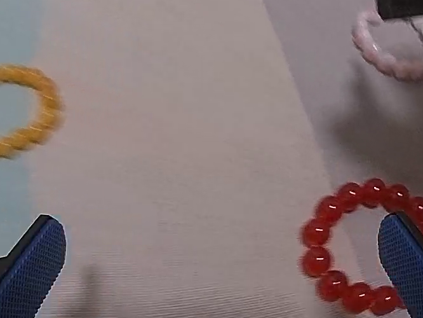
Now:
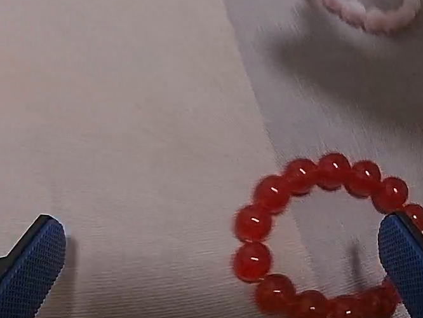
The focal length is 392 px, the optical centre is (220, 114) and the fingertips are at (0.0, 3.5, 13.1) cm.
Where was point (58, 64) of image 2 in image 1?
[151, 103]
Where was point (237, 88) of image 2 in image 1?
[299, 125]
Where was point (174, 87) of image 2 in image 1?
[250, 124]
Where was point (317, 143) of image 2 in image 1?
[360, 170]
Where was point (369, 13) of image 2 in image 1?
[399, 63]
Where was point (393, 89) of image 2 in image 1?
[418, 127]
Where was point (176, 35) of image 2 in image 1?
[247, 80]
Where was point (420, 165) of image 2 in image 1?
out of view
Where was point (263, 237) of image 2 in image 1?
[324, 243]
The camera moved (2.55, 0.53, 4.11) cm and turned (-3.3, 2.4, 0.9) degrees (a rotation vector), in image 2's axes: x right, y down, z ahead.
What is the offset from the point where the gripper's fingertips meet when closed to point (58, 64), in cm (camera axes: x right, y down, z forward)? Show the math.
Match in image 1: (151, 103)
Lens distortion: too large to triangulate
Estimated depth ≈ 15.9 cm
Right of the camera ≈ -7.0 cm
Down from the camera ≈ -2.1 cm
Offset = (right, down, depth) - fingertips = (-7.0, -2.1, 15.9) - (0.0, 3.5, 13.1) = (-7.0, -5.6, 2.8) cm
Between the fingers? no
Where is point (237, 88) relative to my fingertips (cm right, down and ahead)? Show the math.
Match in image 1: (299, 125)
Lens distortion: small
Corrected for the turn = (299, 125) rotated by (3.3, -2.4, -0.9) degrees = (282, 101)
Shift in x = 282 - 237 = 45 px
Pixels from centre = 282 - 220 = 62 px
Depth = (focal length * move right - pixels from centre * move ahead) / shift = (392 * 2.55 - 62 * 4.11) / 45 = (999.6 - 254.82) / 45 = 744.78 / 45 = 16.6 cm
Right of the camera = (x - centre x) * depth / focal length = (237 - 220) * 16.6 / 392 = 0.7 cm
Down from the camera = (y - centre y) * depth / focal length = (88 - 114) * 16.6 / 392 = -1.1 cm
Offset = (right, down, depth) - fingertips = (0.7, -1.1, 16.6) - (0.0, 3.5, 13.1) = (0.7, -4.6, 3.5) cm
Between the fingers? no
